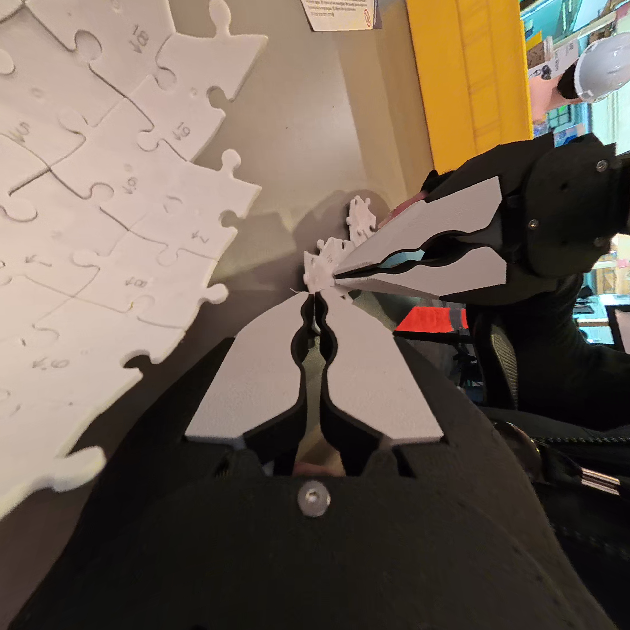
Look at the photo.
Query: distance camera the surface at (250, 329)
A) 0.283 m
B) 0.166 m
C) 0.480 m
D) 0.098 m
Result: D)
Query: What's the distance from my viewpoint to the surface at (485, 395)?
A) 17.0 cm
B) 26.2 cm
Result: B)
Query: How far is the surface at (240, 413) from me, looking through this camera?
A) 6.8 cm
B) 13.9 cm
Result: A)
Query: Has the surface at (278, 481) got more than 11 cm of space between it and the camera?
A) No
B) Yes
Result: A)
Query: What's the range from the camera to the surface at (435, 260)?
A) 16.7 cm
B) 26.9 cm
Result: A)
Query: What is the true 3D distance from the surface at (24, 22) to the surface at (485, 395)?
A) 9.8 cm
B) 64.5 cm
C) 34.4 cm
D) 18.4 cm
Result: C)
